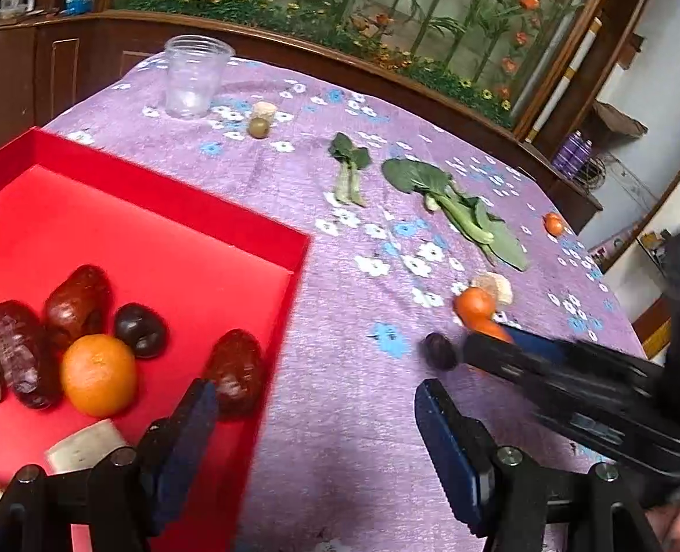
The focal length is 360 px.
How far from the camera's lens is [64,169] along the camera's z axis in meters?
0.197

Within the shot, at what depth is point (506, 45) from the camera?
1166mm

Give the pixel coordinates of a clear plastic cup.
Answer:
(194, 76)

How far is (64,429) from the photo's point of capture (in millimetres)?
110

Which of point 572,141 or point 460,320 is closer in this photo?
point 460,320

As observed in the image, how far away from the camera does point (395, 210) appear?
357 mm

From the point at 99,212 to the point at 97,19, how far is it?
51.19 inches

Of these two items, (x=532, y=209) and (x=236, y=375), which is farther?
(x=532, y=209)

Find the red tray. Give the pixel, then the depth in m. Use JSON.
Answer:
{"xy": [284, 317], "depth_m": 0.182}

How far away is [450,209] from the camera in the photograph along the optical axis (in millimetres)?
400

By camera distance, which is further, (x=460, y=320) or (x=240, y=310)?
(x=460, y=320)

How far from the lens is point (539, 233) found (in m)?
0.540

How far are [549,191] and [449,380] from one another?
154.8 cm

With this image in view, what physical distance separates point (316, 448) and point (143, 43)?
55.06 inches

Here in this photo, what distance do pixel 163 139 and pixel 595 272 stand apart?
27.24 inches

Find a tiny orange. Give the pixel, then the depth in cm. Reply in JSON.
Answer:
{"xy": [554, 225], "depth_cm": 55.7}

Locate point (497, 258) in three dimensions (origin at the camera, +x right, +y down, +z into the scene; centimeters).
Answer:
(18.5, -2.2, 39.0)

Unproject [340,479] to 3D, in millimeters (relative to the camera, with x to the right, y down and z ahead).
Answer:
(1, 100, 156)

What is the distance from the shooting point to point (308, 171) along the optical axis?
34.6 cm

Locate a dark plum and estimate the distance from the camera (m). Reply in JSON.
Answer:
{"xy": [439, 350], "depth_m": 0.236}

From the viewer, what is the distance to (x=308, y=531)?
131 millimetres

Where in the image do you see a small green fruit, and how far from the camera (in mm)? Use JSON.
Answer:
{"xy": [259, 128], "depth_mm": 357}
